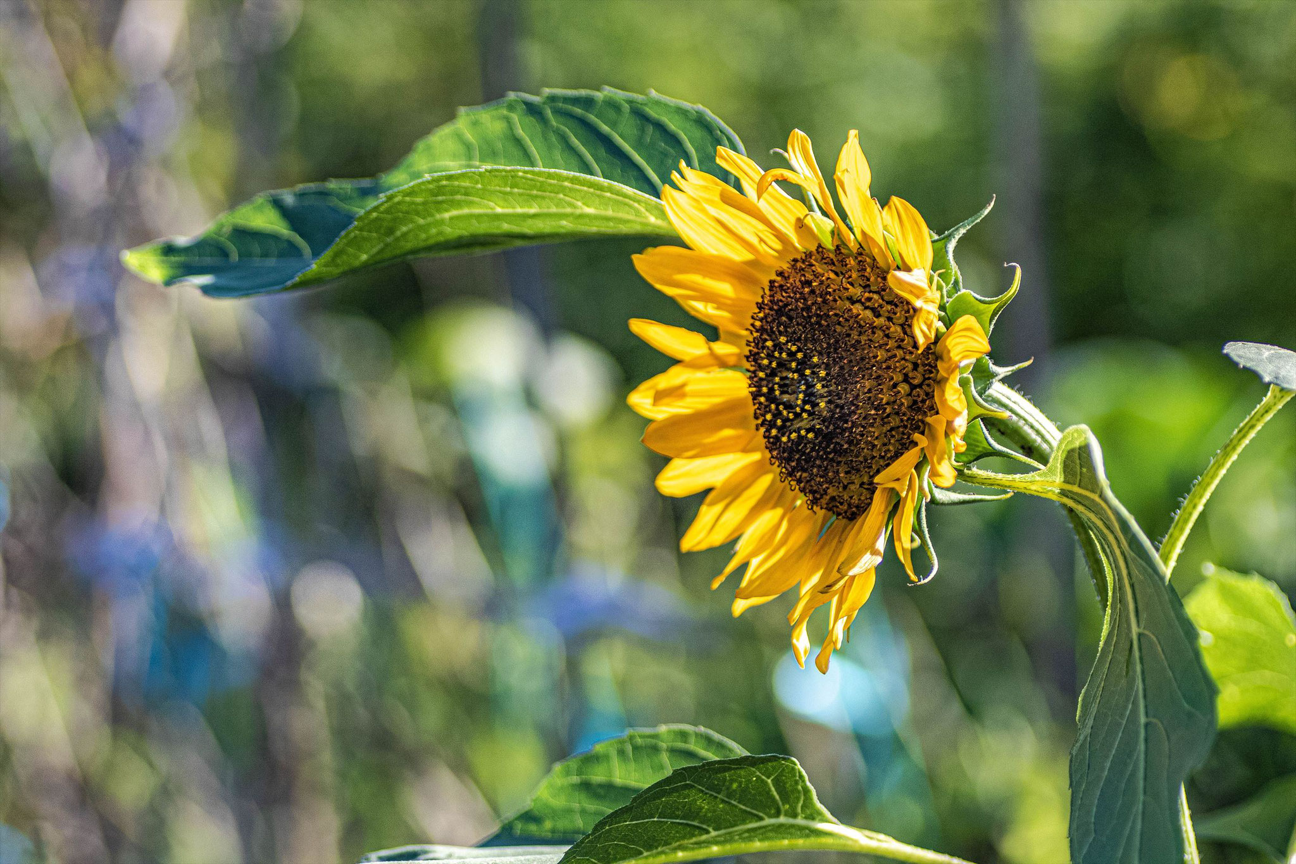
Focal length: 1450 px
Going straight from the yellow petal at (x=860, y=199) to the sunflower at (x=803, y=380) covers 6 cm.
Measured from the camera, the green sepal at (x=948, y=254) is 38 cm away.
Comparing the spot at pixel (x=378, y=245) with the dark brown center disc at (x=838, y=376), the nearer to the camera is the spot at pixel (x=378, y=245).
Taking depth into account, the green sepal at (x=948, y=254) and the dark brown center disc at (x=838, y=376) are 6 cm apart.
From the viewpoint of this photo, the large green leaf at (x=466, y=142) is 40 cm away.
